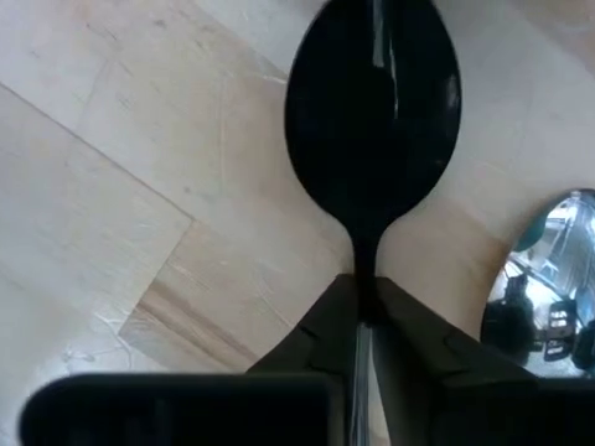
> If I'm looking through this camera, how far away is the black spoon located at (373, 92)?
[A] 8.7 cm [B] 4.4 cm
A
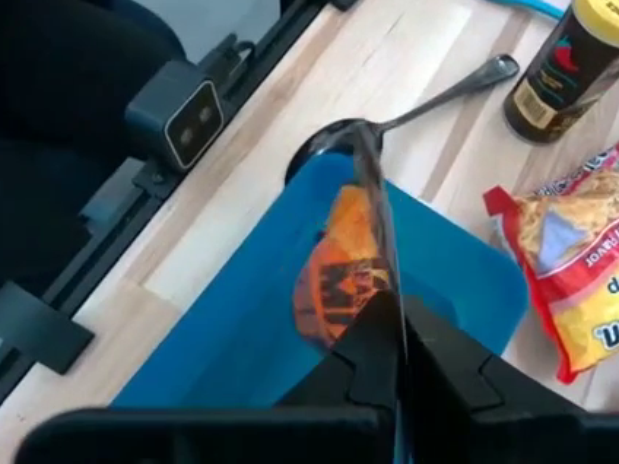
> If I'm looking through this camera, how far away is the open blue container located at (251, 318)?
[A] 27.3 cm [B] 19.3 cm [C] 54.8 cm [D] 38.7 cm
A
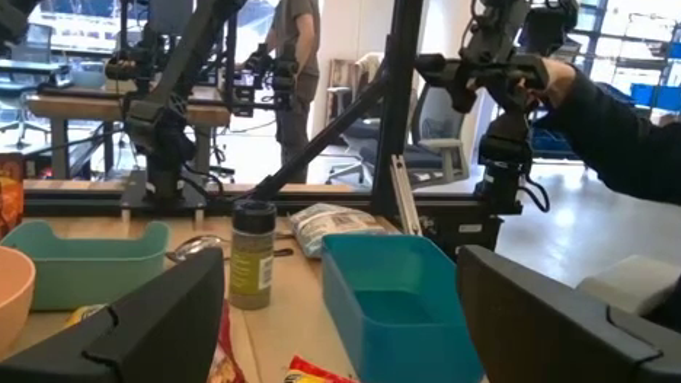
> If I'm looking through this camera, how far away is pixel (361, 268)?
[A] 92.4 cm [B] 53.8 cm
B
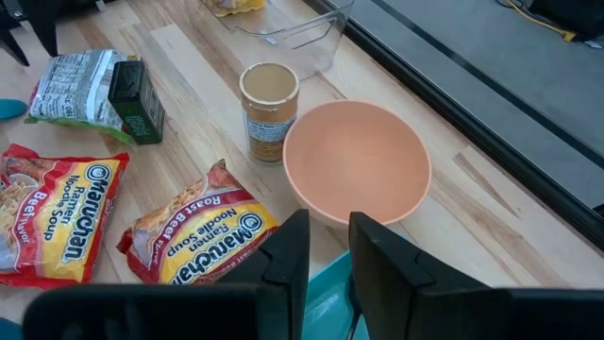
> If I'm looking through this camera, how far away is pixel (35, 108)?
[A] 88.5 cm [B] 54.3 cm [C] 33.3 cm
C
